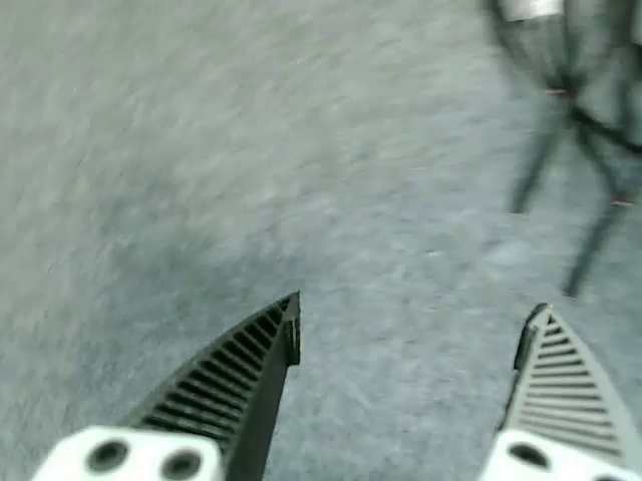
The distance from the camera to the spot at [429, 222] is 24.4 centimeters.
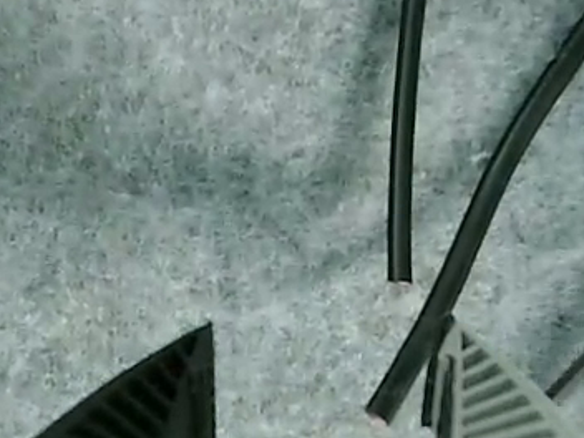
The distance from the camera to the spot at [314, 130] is 14.8 centimeters.
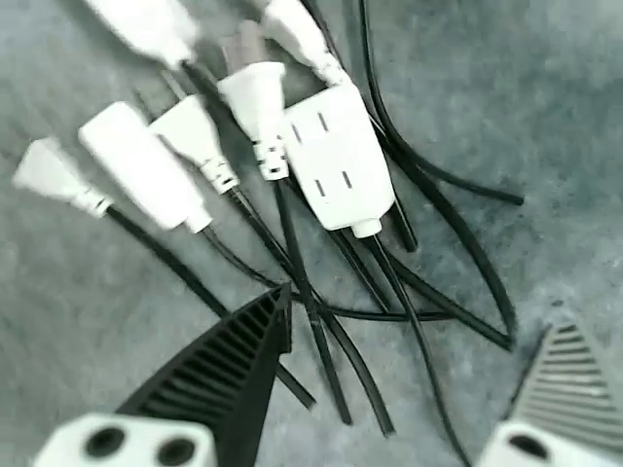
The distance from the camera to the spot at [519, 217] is 18.3 centimeters.
